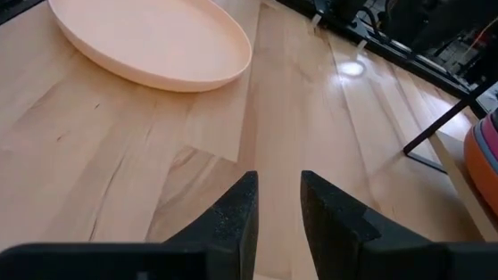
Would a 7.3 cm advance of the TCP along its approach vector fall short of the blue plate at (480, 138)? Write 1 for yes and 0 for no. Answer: 1
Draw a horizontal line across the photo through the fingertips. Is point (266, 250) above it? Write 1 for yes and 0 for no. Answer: 0.
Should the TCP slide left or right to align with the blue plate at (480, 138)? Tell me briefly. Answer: It's right for the blue plate at (480, 138).
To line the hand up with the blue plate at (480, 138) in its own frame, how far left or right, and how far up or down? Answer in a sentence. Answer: It's 19.2 cm to the right and 4.0 cm down in the gripper's frame.
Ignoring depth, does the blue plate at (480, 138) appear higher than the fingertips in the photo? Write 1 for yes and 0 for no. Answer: 1.
